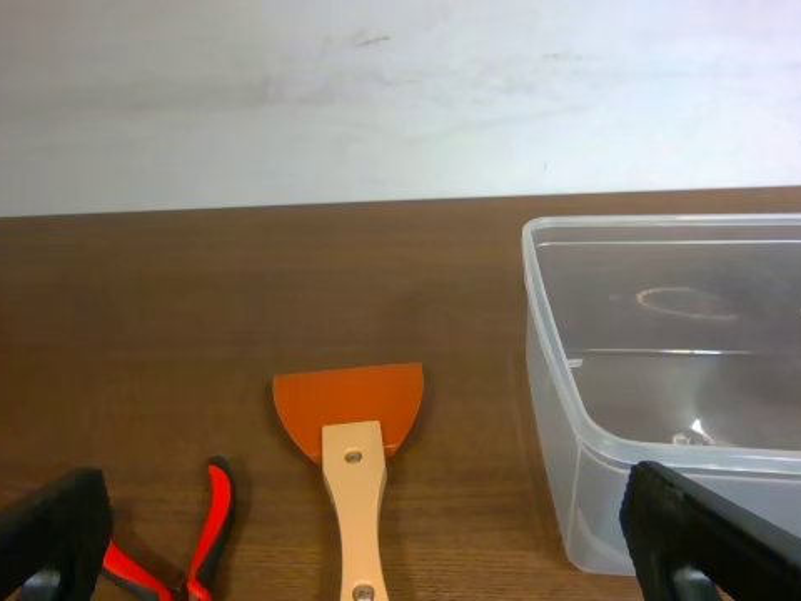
(1) Left or right: which way does the container at x=715, y=319 travel to reach the pliers at x=122, y=568 in this shot?
Solution: left
(2) Which direction in the image, down or up, should the pliers at x=122, y=568 be moved toward the container at x=715, y=319?
Solution: up
(3) Would the fingertips overshoot the pliers at x=122, y=568 if the gripper advanced 43 mm? True or false?
Solution: false
